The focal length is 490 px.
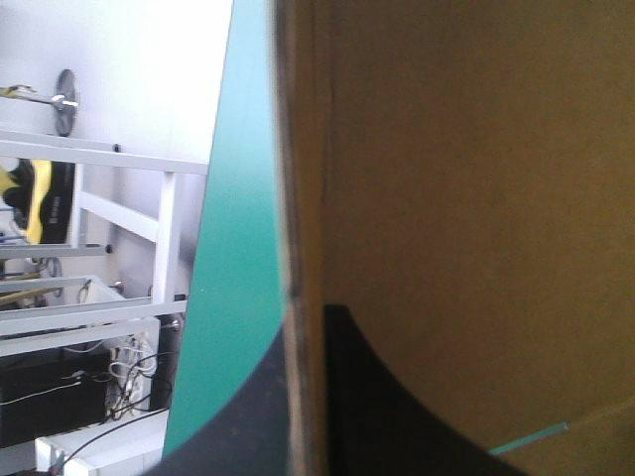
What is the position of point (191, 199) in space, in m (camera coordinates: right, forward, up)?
(-0.565, 2.280, 0.064)

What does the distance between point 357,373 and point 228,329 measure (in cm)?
47.0

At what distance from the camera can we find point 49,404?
235.8 centimetres

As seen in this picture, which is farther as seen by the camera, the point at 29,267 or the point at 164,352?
the point at 29,267

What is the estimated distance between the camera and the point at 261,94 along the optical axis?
0.49m

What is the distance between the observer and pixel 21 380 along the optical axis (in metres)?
2.22

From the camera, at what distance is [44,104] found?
3477mm

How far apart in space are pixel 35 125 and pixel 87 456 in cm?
254.7

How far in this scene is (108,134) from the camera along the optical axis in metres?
2.80

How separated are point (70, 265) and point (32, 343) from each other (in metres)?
1.23

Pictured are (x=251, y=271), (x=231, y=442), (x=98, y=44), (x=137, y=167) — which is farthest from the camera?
(x=98, y=44)

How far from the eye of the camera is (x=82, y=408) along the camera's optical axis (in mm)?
2490

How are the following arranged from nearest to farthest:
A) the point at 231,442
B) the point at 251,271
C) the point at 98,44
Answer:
the point at 231,442, the point at 251,271, the point at 98,44

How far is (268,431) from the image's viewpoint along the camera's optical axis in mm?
68

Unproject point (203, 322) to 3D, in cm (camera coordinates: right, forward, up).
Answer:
(-12.8, 57.2, -12.7)

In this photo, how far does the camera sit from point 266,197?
0.48 meters

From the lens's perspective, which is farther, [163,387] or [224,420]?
[163,387]

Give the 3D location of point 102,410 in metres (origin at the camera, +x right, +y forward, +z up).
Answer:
(-1.092, 2.566, -1.019)

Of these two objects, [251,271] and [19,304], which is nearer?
[251,271]

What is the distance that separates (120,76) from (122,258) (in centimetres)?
102.1

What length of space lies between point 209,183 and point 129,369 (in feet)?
7.31

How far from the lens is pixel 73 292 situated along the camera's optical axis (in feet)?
10.02

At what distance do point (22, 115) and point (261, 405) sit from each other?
4.25 m
